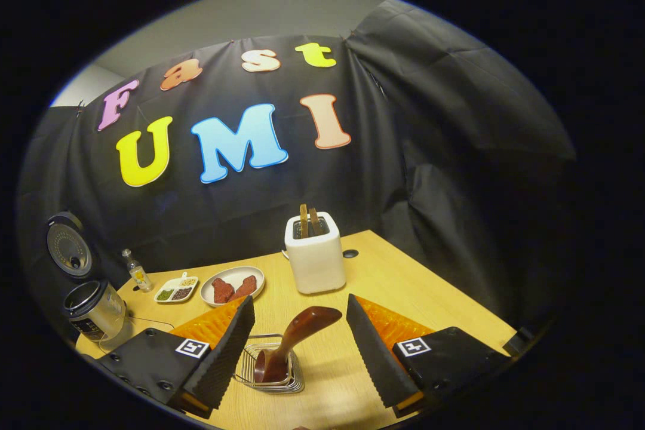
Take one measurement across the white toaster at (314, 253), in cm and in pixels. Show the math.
Actual span ≈ 11.2 cm
Endpoints: (288, 257), (341, 249)
Span in pixels = √((341 − 288)² + (257 − 249)²) = 54 px
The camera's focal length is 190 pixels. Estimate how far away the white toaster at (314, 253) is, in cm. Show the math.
Distance = focal length × actual span / span in pixels = 190 × 11.2 / 54 = 39.4 cm
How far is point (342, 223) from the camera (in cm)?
79.0
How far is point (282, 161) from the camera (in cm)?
70.7
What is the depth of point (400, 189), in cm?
74.9
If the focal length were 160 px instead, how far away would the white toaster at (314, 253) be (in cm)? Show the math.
Distance = focal length × actual span / span in pixels = 160 × 11.2 / 54 = 33.2 cm
